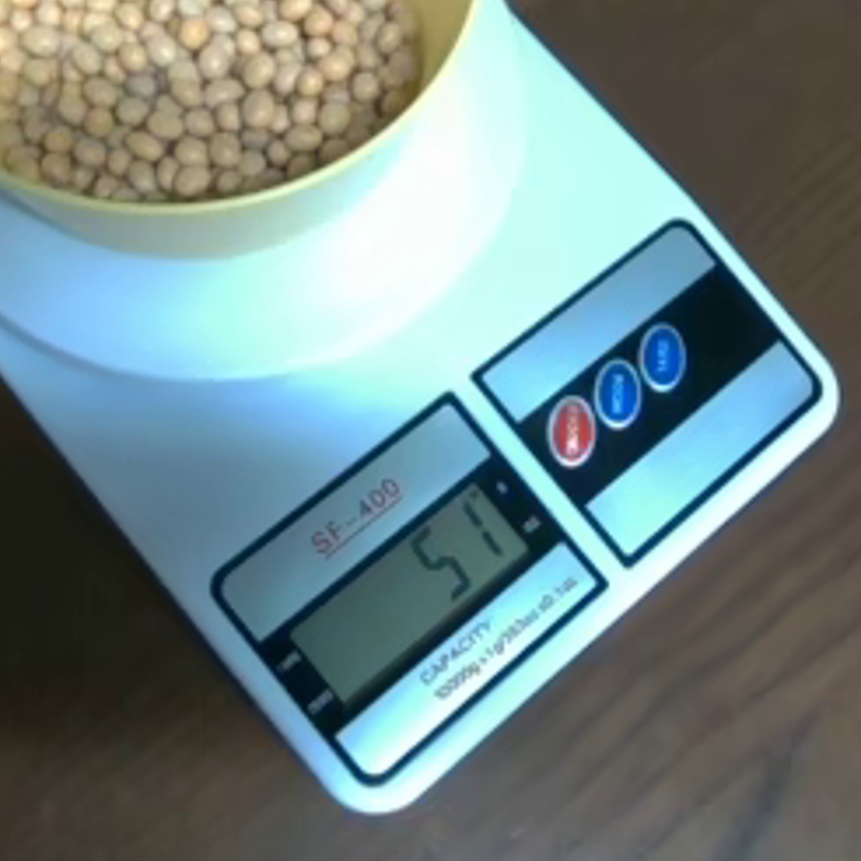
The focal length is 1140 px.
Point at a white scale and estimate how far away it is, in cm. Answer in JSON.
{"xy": [421, 421], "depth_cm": 25.2}
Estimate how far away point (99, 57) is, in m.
0.239
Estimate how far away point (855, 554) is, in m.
0.275
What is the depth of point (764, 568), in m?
0.271
